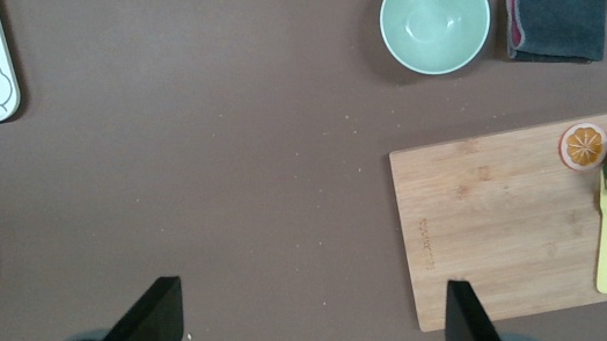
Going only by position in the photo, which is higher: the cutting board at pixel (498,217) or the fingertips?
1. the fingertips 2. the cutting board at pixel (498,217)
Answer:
2
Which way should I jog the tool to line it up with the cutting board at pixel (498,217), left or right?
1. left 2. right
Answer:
2
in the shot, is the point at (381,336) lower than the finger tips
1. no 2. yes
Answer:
2
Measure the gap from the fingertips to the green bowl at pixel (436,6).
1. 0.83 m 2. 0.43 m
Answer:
2
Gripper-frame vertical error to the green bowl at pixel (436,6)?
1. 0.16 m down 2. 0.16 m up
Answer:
2
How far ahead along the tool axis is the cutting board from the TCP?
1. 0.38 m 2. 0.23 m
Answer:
1
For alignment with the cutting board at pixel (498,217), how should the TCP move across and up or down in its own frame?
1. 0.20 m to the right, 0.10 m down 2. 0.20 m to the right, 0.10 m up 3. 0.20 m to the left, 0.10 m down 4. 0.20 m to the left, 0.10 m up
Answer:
1
